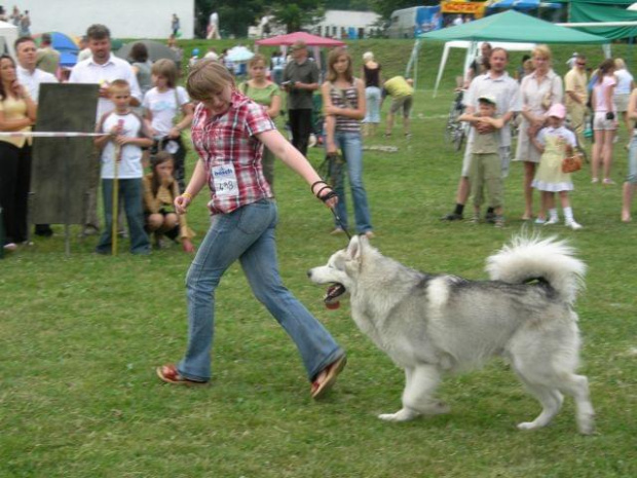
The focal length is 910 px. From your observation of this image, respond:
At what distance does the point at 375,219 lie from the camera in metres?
11.8

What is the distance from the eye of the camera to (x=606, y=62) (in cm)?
1591

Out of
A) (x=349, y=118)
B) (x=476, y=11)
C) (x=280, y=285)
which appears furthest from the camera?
(x=476, y=11)

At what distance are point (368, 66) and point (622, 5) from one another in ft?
32.4

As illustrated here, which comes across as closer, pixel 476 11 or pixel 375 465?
pixel 375 465

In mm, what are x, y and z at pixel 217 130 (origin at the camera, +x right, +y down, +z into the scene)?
(-565, -608, 5094)

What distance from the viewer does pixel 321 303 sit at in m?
7.70

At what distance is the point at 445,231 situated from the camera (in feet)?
35.8

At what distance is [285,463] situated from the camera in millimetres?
4535

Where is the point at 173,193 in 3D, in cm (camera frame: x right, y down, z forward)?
(-153, -48, 959)

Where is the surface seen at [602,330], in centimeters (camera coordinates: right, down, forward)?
(214, 69, 687)

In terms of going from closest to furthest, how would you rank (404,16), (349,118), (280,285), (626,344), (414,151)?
(280,285)
(626,344)
(349,118)
(414,151)
(404,16)

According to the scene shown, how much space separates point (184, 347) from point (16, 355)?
1.13 metres

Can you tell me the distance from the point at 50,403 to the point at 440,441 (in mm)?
2251

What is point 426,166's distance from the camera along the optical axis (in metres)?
16.9

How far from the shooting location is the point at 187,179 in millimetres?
14688

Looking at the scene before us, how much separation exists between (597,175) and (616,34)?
984 centimetres

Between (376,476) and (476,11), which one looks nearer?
(376,476)

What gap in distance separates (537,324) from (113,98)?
5.63 meters

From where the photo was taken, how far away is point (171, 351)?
6387 millimetres

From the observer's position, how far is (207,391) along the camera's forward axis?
555cm

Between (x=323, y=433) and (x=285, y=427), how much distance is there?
0.23 metres
